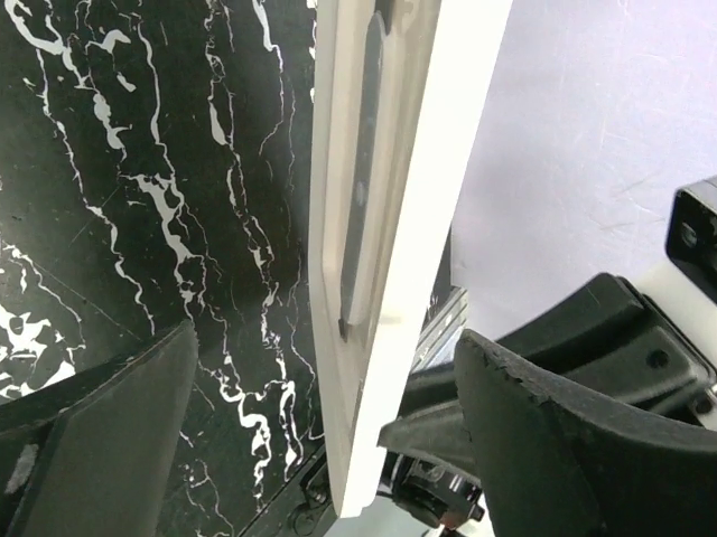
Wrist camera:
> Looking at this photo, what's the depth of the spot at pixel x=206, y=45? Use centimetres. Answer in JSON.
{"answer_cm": 28.0}
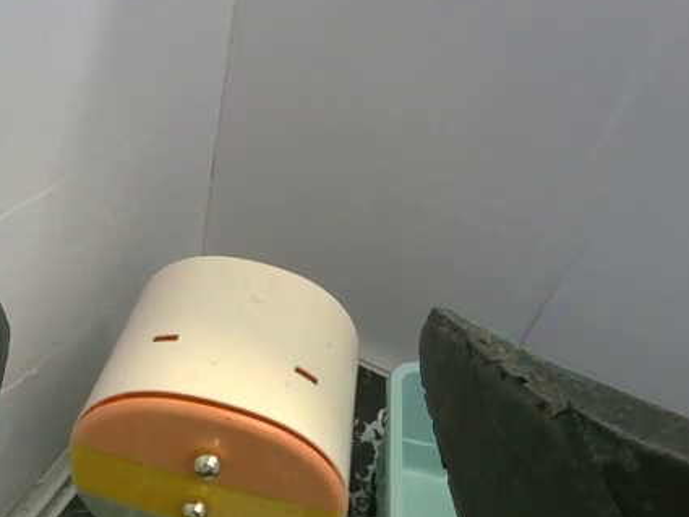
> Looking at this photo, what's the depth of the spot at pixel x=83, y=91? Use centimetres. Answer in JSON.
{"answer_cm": 51.6}
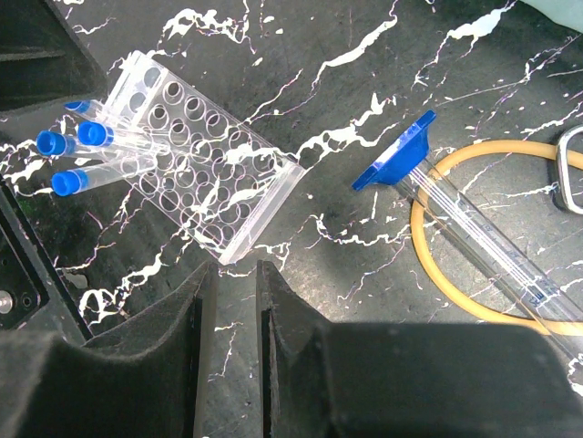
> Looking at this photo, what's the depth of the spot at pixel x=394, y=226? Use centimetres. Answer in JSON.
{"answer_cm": 25.2}
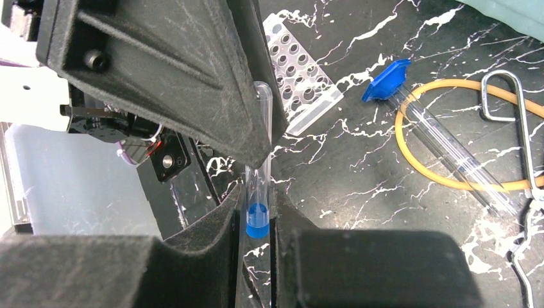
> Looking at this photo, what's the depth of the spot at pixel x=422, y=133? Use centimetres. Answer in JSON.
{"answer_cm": 29.0}
